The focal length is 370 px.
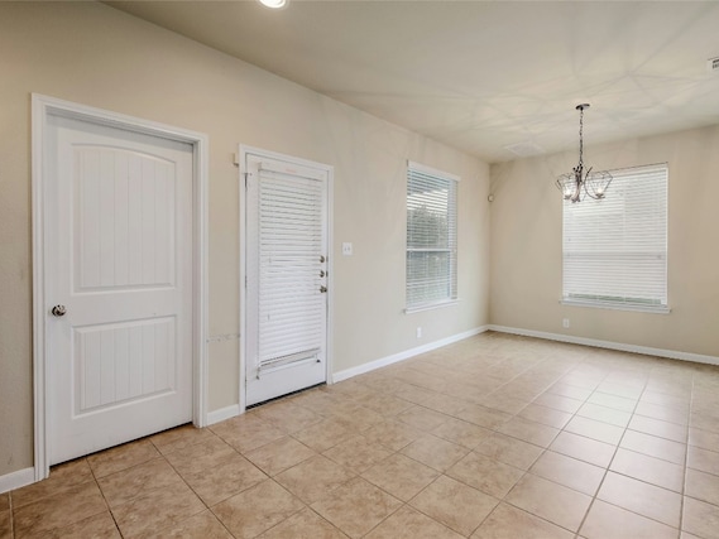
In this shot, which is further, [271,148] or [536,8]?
[271,148]

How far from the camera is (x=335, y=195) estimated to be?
3674 mm

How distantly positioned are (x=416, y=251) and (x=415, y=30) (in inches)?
103

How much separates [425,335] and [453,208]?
6.16 ft

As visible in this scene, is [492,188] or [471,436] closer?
[471,436]

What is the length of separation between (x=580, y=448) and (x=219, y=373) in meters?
2.66

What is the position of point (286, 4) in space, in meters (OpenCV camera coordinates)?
(-0.45, -1.65, 2.29)

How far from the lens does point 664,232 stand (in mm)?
4438

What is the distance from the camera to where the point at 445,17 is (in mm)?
2362

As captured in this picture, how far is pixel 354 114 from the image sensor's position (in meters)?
3.83

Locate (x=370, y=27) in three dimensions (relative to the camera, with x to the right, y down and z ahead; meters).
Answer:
(0.08, -1.66, 2.50)

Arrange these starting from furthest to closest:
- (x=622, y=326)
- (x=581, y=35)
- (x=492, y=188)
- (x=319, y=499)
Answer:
1. (x=492, y=188)
2. (x=622, y=326)
3. (x=581, y=35)
4. (x=319, y=499)

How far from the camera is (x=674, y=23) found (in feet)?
7.65

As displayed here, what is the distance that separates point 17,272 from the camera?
212 centimetres

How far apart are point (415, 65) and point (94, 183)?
2.48 m

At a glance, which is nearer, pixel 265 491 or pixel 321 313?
pixel 265 491

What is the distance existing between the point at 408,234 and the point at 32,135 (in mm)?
3459

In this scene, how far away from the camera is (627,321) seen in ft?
15.5

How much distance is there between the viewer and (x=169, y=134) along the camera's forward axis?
263cm

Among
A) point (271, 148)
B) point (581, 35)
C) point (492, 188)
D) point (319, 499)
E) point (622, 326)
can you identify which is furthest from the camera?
point (492, 188)

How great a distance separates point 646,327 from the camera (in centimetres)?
458

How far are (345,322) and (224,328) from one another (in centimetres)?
127

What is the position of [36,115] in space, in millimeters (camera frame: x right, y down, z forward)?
(-1813, -867, 2146)
